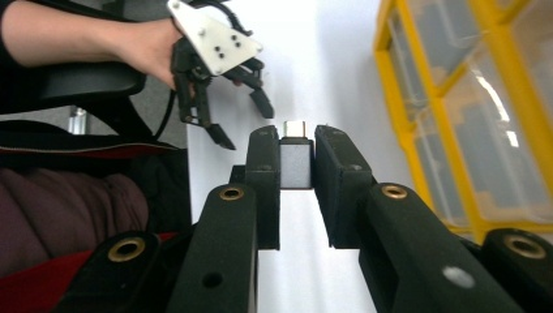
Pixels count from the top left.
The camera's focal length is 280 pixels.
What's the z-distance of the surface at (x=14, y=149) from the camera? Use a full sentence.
The scene depth at the surface at (x=14, y=149) is 0.359 meters.
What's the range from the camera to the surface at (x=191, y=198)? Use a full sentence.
The distance between the lens and the surface at (x=191, y=198) is 0.401 meters.
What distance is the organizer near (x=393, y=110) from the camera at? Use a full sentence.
The organizer near (x=393, y=110) has a depth from the camera of 0.365 meters.
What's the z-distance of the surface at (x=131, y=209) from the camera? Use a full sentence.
Along the camera's viewing axis, the surface at (x=131, y=209) is 0.426 meters out.
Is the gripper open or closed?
Closed on a small object
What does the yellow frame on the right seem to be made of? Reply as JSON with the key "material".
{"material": "plastic"}
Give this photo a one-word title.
Grasp
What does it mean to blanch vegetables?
Boil briefly, then chill quickly
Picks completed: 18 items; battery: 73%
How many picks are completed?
18 items have been picked so far.
